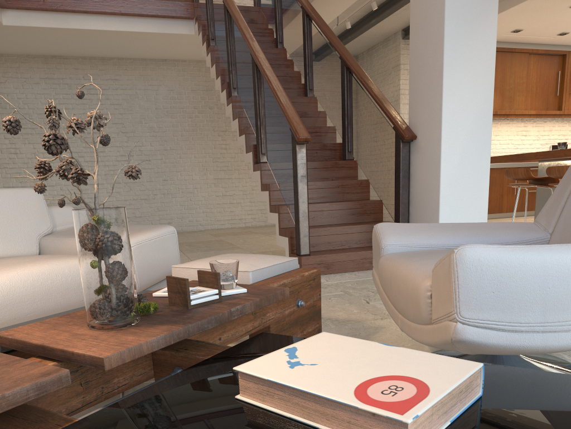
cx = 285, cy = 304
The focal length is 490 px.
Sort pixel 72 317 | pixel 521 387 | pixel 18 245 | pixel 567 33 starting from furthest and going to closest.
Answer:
pixel 567 33, pixel 18 245, pixel 72 317, pixel 521 387

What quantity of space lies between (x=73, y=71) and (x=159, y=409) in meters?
8.58

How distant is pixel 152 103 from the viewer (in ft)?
27.0

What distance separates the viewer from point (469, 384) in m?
0.76

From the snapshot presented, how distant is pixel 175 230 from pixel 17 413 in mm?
1799

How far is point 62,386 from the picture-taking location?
876mm

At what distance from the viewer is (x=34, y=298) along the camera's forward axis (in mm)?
1949

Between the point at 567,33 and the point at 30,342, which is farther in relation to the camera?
the point at 567,33

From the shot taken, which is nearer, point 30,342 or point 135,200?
point 30,342

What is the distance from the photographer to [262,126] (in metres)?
4.51

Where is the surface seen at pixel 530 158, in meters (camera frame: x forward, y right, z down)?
(4.91, 2.47, -1.48)

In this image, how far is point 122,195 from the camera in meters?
8.37

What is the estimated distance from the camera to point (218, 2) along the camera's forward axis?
18.2 feet

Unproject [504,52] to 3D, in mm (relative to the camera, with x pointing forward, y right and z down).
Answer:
(7918, 3574, -4106)

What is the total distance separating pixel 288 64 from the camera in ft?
20.1

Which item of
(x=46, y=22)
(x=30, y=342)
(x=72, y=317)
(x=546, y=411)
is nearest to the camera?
(x=546, y=411)

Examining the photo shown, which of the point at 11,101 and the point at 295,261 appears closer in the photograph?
the point at 295,261

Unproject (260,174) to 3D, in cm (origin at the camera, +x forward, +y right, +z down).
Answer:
(459, -24, -124)

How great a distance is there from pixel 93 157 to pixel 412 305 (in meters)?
7.93

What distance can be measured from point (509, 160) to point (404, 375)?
17.0 feet

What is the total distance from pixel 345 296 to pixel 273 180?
6.35 feet

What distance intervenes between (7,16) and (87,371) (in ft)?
23.3

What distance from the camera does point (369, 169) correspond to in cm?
450
